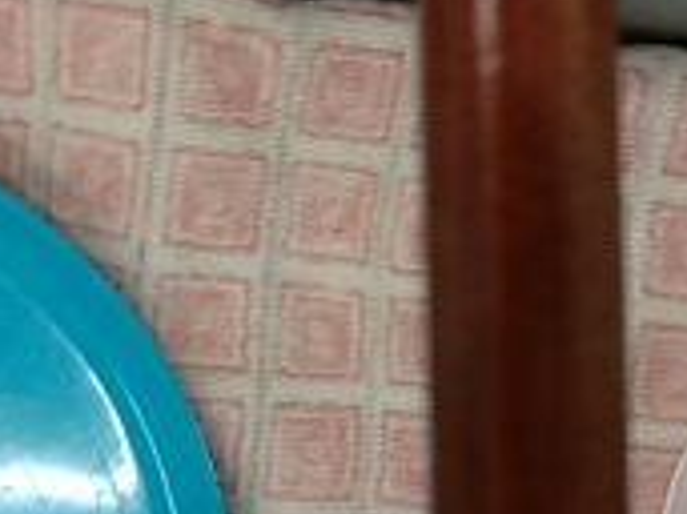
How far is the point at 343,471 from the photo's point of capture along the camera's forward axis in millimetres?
226

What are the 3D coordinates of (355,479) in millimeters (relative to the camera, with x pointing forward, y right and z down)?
(226, 2, 41)

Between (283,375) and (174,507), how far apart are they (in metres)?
0.031

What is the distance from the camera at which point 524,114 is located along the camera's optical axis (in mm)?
76

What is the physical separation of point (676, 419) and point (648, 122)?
0.176ft

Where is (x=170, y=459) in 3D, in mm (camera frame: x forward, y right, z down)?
(220, -31, 36)

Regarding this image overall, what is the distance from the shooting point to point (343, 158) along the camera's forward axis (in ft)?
0.733

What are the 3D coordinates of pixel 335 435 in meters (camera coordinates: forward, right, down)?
(0.226, -0.002, 0.033)

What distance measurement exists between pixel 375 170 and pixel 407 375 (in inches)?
1.50

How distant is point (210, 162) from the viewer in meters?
0.220

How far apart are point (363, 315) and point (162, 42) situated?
0.194 feet

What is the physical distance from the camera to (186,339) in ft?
0.733

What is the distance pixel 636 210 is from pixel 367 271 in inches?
1.95

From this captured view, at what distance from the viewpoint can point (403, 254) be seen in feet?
0.722

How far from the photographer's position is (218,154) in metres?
0.220

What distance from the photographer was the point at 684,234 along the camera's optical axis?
212 millimetres

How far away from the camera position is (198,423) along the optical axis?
8.80 inches
